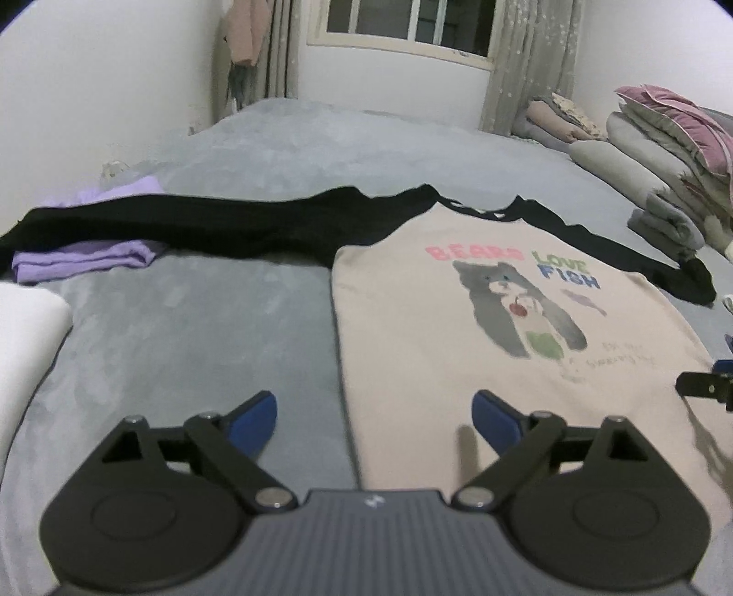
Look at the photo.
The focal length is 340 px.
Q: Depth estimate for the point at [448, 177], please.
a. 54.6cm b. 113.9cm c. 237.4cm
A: a
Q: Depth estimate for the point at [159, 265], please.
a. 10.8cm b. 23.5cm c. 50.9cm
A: b
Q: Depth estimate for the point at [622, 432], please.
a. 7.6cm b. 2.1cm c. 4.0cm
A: a
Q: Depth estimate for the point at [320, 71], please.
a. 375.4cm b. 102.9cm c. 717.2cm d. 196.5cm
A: d
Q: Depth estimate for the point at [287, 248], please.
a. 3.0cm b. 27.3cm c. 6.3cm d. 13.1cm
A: b
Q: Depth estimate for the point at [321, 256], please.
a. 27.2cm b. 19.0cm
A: a
